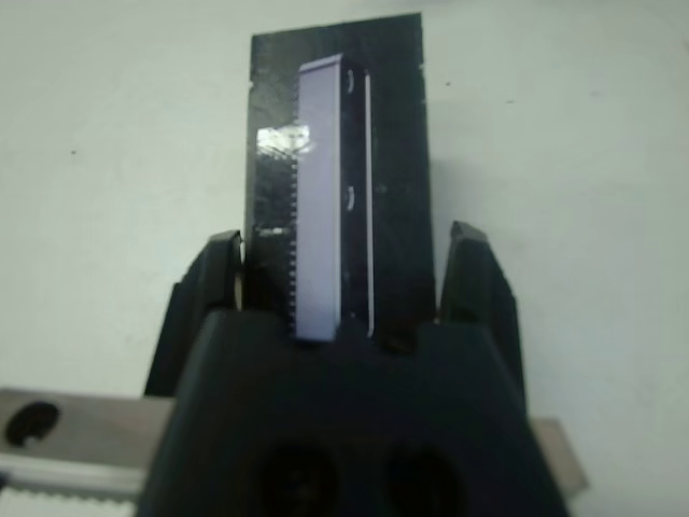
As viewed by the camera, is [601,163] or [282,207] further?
[601,163]

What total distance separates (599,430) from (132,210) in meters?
0.21

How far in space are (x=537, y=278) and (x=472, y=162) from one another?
5.7cm

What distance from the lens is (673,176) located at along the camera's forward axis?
12.3 centimetres

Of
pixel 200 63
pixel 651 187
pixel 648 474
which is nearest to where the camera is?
pixel 648 474

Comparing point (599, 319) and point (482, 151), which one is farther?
point (482, 151)

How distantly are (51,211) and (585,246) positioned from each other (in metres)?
0.26

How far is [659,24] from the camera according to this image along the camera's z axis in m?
0.15

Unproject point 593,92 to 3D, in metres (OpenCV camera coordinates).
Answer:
(0.125, -0.078, 0.145)

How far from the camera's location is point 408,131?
9.5cm

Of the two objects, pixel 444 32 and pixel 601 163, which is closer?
pixel 601 163

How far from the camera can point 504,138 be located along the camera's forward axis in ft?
0.47

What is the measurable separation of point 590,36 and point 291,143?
178 mm

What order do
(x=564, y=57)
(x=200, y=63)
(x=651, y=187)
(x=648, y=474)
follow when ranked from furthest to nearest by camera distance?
1. (x=200, y=63)
2. (x=564, y=57)
3. (x=651, y=187)
4. (x=648, y=474)

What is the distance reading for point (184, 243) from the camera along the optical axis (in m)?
0.15

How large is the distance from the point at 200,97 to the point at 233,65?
3.0 centimetres

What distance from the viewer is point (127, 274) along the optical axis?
151 mm

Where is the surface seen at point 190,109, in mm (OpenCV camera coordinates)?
(-80, -89, 188)

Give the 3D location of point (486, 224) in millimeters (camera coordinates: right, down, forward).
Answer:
(66, -15, 130)

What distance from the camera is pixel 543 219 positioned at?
126 mm

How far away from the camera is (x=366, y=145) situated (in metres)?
0.09

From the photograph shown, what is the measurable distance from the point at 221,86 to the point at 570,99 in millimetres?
185

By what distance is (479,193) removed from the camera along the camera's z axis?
0.14 metres
